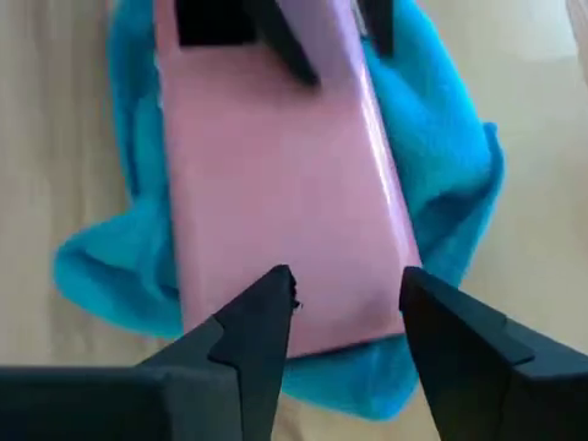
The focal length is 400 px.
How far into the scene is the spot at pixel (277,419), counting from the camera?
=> Maybe 14.2 cm.
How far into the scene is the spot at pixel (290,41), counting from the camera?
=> Estimated at 12.5 cm.
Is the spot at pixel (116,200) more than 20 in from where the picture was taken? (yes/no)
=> No
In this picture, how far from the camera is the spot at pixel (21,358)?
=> I'd estimate 14.9 cm.
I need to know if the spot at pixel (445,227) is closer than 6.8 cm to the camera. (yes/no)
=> No
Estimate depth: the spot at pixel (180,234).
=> I'd say 12.6 cm.
